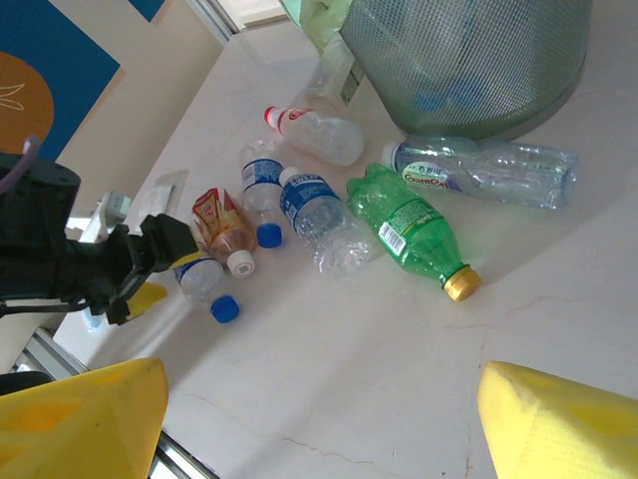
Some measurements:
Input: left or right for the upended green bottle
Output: right
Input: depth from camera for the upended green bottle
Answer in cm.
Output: 35.0 centimetres
